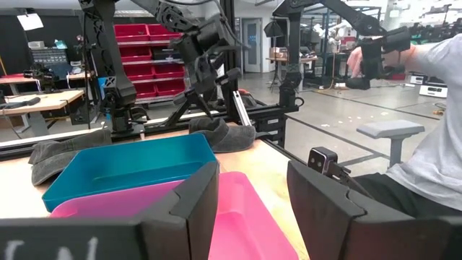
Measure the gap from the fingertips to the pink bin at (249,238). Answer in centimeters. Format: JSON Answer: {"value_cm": 25.0}
